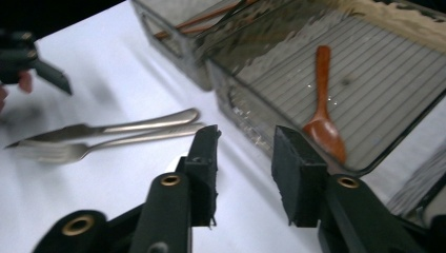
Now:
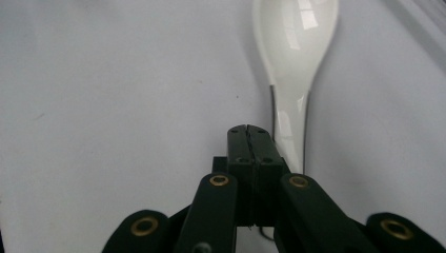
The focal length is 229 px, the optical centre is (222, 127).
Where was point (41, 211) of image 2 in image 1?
out of view
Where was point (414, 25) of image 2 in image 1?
[250, 176]
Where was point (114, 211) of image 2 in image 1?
out of view
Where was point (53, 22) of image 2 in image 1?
[33, 215]
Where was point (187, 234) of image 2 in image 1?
on the gripper
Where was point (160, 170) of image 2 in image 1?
out of view
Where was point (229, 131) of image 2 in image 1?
on the gripper
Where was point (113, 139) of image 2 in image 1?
out of view
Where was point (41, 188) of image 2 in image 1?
out of view
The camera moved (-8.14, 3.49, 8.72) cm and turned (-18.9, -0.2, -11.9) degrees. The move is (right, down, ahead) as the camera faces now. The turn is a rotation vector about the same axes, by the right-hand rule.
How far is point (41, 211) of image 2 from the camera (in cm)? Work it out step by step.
Match in image 1: out of view, so can't triangulate
Depth ≈ 10.7 cm
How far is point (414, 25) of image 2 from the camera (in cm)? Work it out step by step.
Match in image 1: (250, 176)
Lens distortion: small
Without the rotation = (250, 176) rotated by (18.9, 0.2, 11.9) degrees = (248, 105)
Shift in x = 248 - 414 = -166 px
Pixels from centre = 248 - 222 = 26 px
Depth = (focal length · move right - pixels from centre · move ahead) / shift = (229 · (-8.14) - 26 · 8.72) / (-166) = (-1864.06 - 226.72) / (-166) = -2090.78 / (-166) = 12.6 cm
